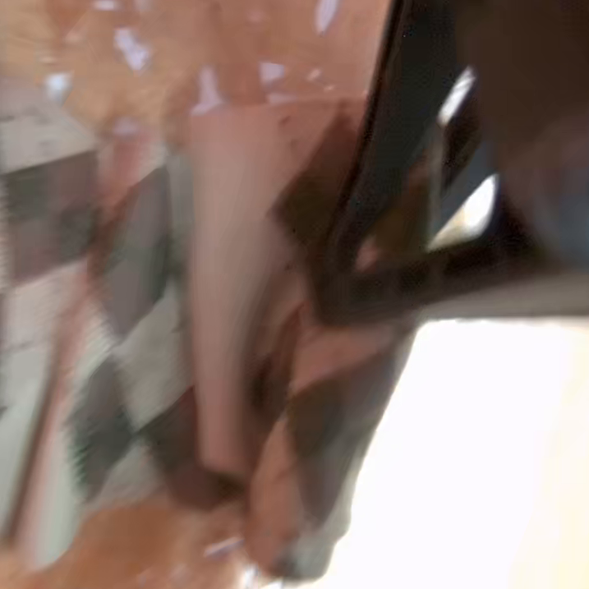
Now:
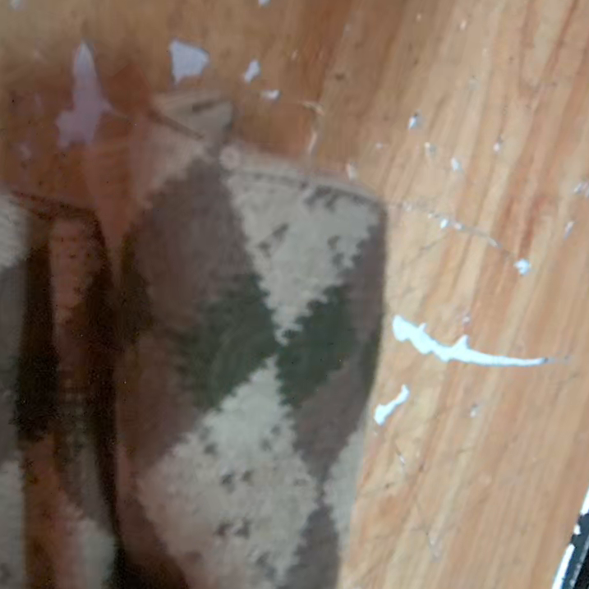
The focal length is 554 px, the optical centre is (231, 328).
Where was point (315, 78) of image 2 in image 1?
[361, 76]
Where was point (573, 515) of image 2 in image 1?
out of view
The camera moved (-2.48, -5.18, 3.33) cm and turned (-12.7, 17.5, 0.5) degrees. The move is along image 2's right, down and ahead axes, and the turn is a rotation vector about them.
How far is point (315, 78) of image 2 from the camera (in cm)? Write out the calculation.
Same point in image 1: (361, 76)
Lens distortion: small, but non-square pixels can throw off triangulation
Estimated depth ~ 10.0 cm
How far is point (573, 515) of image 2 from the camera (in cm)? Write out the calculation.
Same point in image 1: out of view, so can't triangulate
Estimated depth ~ 16.2 cm
